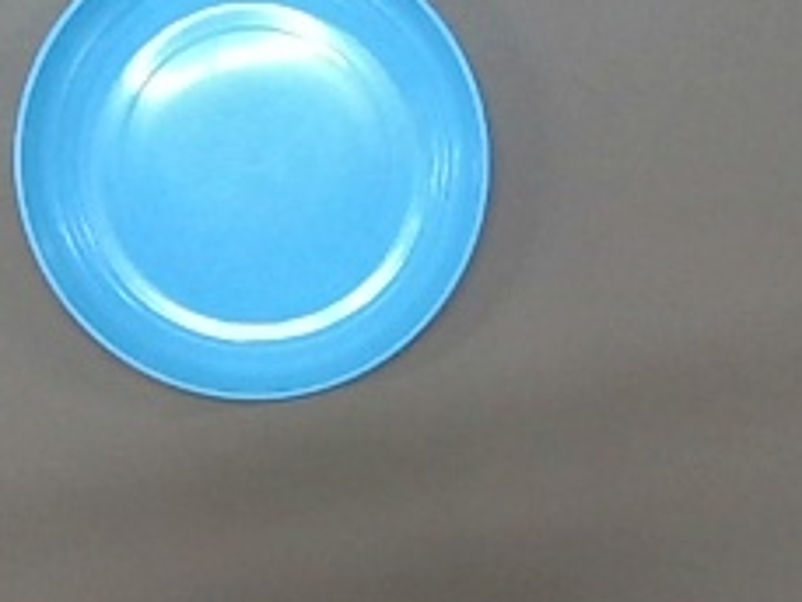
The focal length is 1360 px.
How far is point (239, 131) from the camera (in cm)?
58.3
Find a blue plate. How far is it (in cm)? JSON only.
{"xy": [253, 155], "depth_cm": 58.5}
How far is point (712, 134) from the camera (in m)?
0.59
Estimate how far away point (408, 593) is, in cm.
63.0
